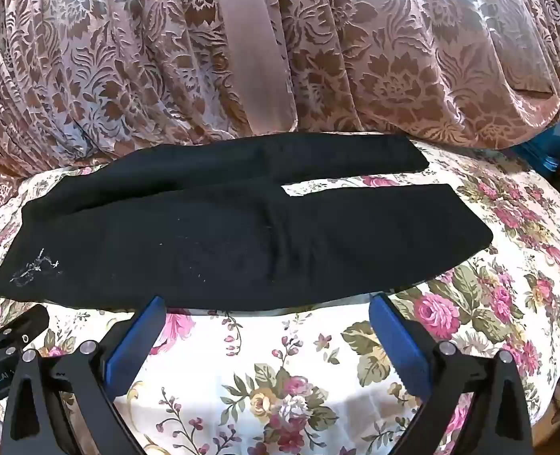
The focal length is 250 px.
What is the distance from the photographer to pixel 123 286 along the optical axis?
216 mm

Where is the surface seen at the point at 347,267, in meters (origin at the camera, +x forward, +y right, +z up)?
(0.229, 0.065, -0.038)

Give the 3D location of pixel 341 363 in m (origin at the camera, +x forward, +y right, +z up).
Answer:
(0.167, 0.049, -0.105)

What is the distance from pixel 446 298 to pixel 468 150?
1.706 ft

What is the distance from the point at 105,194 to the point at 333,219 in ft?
1.157

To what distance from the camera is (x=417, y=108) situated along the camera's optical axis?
1.436 ft

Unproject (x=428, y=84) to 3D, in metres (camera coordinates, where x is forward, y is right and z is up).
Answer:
(0.375, 0.311, 0.292)

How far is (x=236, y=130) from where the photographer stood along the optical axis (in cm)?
54.7

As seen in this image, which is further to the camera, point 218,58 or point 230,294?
point 218,58

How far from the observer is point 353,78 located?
467 mm

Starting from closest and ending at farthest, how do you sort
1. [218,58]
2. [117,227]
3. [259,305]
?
[259,305] < [117,227] < [218,58]

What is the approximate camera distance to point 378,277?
223 millimetres

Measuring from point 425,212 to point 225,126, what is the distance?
451 millimetres

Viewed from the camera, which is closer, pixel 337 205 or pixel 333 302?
pixel 333 302

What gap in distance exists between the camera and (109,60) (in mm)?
331

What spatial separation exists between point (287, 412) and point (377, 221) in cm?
22.7

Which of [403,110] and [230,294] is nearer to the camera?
[230,294]

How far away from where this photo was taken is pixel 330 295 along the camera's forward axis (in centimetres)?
20.8

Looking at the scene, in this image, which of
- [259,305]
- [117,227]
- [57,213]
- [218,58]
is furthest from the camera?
[218,58]

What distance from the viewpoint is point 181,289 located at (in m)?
0.214

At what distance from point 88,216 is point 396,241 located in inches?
17.56

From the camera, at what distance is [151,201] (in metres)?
0.321
